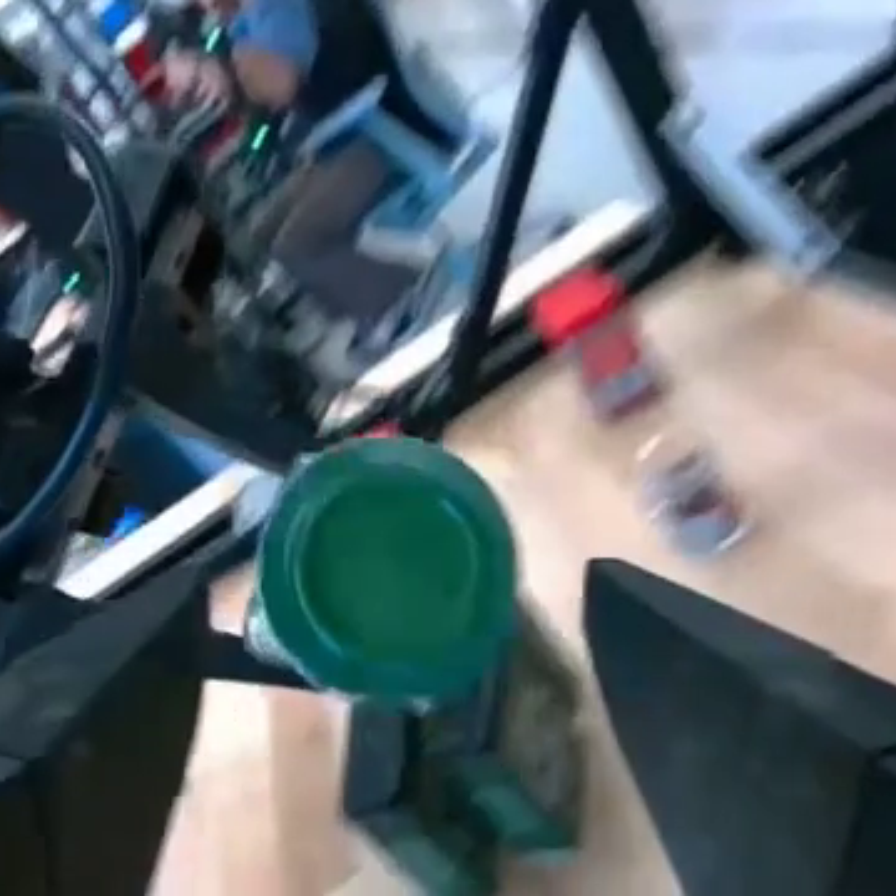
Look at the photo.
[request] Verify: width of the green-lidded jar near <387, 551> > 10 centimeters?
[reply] no
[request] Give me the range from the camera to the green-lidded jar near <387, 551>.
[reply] 13.3 centimeters
